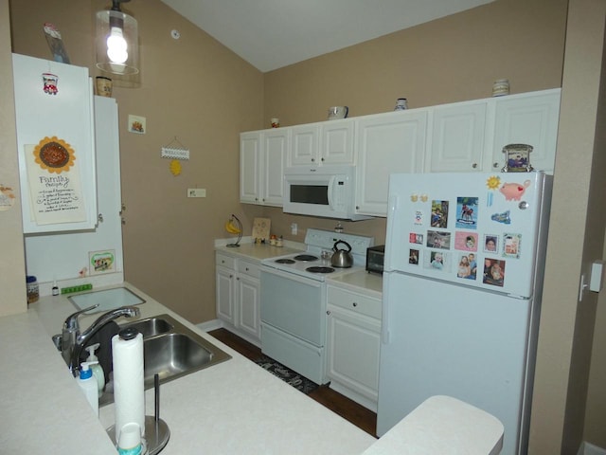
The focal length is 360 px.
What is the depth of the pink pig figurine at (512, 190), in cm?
162.1
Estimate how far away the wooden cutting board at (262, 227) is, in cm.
405.9
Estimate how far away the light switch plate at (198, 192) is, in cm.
361.1
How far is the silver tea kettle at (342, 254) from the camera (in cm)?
305.3
